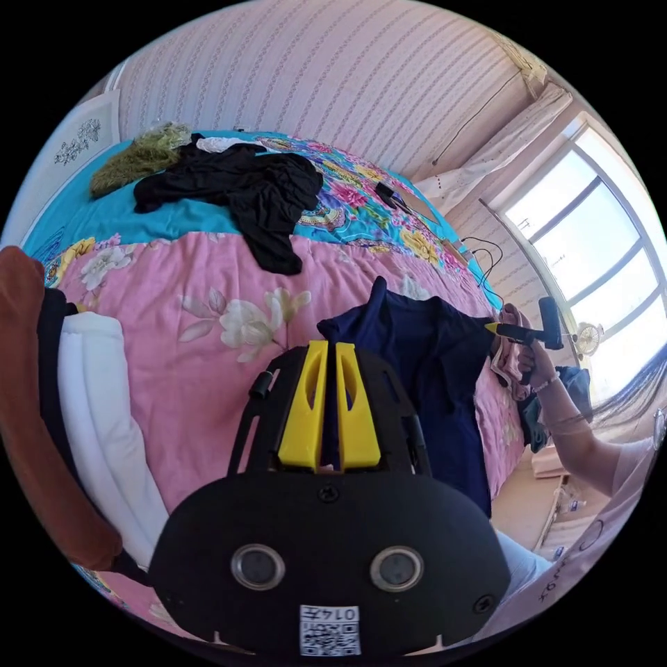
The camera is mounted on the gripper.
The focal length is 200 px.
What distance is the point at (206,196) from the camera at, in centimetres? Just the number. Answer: 33.9
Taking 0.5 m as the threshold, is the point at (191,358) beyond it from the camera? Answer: no
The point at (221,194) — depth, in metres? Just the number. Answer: 0.350
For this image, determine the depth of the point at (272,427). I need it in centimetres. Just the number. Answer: 6.9
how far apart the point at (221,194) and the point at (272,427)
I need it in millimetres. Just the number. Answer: 544
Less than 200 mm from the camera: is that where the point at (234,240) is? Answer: no
